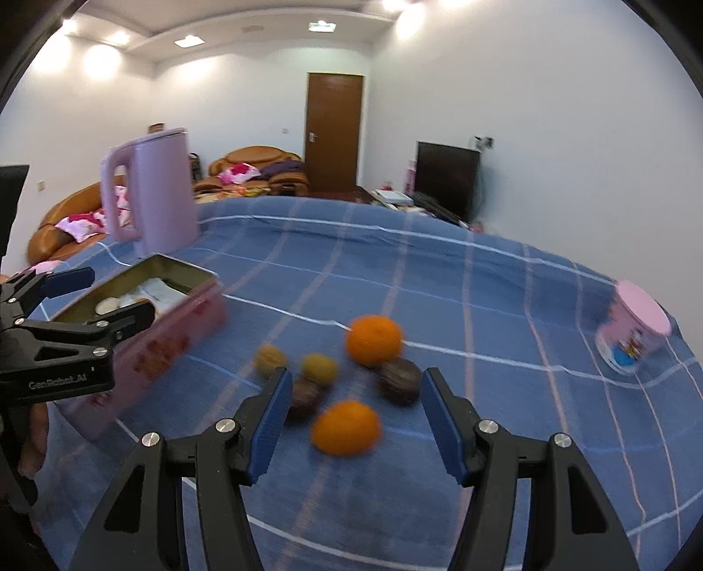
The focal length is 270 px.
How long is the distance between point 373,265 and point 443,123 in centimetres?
201.6

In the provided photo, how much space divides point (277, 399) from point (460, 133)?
2.037m

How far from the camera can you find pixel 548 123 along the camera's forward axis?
2.641ft

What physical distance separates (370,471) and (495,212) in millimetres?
1588

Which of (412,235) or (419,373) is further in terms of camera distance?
(412,235)

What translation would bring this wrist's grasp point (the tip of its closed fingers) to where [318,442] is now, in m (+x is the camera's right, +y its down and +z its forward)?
(-0.023, 0.048, 0.018)

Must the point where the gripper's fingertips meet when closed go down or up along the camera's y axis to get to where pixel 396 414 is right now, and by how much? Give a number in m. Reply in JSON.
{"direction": "down", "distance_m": 0.044}

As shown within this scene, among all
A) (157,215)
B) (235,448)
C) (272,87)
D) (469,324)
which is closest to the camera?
(235,448)

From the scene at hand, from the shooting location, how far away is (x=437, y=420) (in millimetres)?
87

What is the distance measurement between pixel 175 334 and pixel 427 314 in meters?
0.248

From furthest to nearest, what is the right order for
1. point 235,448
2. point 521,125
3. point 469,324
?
1. point 521,125
2. point 469,324
3. point 235,448

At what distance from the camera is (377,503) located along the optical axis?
0.408 ft

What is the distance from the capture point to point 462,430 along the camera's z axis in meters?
0.071

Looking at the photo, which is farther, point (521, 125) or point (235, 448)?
point (521, 125)

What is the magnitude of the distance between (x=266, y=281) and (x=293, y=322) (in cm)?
8.9

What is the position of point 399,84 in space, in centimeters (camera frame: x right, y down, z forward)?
(50.6, -246.3, 228.5)

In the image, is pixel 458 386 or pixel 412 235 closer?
pixel 458 386

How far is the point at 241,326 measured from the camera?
246 millimetres

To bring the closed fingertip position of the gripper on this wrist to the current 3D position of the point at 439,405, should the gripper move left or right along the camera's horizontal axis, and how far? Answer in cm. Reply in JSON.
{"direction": "right", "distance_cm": 2.9}

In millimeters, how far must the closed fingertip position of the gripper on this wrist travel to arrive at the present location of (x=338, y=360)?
93

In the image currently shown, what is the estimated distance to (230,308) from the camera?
26.9 centimetres

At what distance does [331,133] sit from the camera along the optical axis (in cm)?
362.3

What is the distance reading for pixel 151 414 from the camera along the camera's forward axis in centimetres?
15.0

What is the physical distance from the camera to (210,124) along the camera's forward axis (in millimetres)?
3032

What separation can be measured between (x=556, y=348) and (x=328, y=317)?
10.16 inches

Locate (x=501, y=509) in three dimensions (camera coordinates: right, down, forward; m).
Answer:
(0.032, 0.046, 0.039)

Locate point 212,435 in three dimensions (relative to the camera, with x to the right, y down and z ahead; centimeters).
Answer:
(-4.2, 3.9, 6.4)
